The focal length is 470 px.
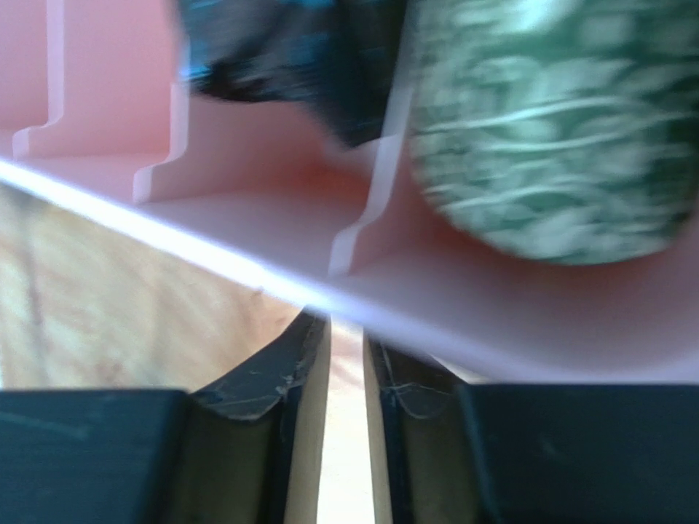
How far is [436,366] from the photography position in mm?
91

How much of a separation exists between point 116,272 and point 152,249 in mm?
36

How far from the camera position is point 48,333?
1.026ft

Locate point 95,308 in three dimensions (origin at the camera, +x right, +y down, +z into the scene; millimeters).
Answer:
(-152, 28, 278)

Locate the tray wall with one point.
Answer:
(585, 327)

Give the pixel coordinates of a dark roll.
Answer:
(290, 49)

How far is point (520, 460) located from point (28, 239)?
0.356 meters

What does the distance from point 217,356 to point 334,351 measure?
0.070 m

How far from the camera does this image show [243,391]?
0.081 metres

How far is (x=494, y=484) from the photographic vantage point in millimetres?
32

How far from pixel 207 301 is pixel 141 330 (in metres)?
0.060

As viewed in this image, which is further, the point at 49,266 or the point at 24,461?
the point at 49,266

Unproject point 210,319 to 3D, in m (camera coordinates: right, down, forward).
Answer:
(-0.067, 0.028, 0.226)

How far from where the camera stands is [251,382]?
8.5 cm

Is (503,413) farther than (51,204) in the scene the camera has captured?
No

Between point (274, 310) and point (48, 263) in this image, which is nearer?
point (274, 310)

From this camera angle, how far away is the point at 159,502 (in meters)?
0.035

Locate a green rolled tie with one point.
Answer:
(563, 121)

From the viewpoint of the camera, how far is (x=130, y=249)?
0.250m

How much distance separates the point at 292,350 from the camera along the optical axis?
10.4 centimetres
